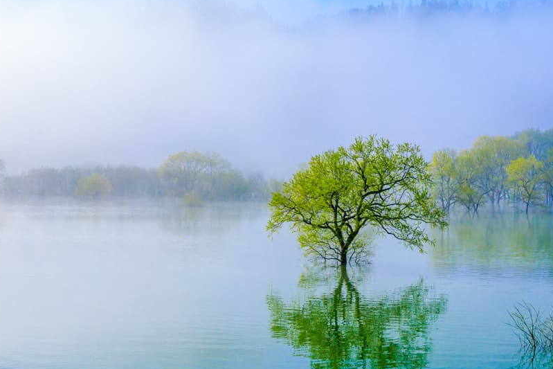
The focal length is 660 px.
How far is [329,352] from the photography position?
24.4 m

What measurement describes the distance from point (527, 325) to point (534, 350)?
4.38ft

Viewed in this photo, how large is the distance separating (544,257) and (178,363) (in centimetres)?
3908

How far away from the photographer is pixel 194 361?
77.1ft

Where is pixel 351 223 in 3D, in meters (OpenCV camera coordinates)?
(7.48, 3.83, 65.57)

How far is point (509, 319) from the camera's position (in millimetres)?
29070

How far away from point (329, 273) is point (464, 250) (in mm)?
19759

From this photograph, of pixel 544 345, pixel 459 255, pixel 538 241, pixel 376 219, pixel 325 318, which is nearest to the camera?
pixel 544 345

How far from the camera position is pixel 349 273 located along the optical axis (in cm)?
4556

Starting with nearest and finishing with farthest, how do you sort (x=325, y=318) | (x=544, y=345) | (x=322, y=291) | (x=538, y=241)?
(x=544, y=345)
(x=325, y=318)
(x=322, y=291)
(x=538, y=241)

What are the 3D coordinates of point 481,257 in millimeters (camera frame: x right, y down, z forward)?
(16700, 5973, 53959)

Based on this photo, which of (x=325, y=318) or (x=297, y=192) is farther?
(x=297, y=192)

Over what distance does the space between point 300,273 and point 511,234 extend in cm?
4242

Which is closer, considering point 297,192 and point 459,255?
point 297,192

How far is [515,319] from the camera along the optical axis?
28671 millimetres

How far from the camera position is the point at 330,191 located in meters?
44.1

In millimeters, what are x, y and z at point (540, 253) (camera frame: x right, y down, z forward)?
(22646, 5927, 56592)

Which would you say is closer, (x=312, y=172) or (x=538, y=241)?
(x=312, y=172)

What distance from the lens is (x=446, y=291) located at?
123 feet

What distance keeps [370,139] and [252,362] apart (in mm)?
24846

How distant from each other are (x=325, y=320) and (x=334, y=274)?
15.2 meters

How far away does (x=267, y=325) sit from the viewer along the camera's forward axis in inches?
1151

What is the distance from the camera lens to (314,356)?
2384 centimetres
